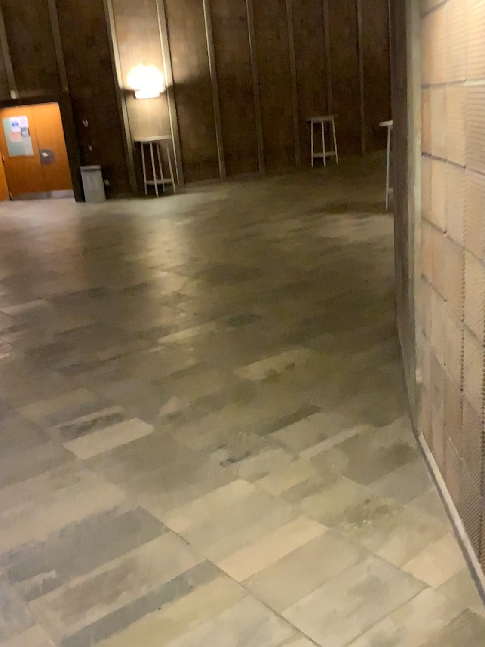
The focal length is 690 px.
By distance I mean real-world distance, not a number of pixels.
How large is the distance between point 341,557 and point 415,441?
3.04ft

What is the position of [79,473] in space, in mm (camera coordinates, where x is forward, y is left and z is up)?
(3249, 777, -716)

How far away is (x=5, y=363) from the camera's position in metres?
4.89

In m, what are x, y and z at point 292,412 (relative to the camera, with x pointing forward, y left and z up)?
(3.72, -0.27, -0.48)

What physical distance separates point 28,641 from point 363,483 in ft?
4.82

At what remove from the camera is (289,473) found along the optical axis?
310 cm

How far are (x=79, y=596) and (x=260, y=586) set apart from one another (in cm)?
63

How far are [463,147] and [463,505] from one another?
111 cm

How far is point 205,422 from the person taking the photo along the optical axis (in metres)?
3.71

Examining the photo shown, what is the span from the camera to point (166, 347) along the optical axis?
4.92 meters

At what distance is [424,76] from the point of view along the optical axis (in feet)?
8.32

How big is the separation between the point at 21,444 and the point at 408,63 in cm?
269

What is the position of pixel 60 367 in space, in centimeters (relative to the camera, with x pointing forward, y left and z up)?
(473, 126, -30)

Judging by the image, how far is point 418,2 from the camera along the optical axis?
2.67m

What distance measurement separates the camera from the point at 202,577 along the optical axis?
244 centimetres

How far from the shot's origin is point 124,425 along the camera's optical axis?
3747 millimetres

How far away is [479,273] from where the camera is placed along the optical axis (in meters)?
1.96
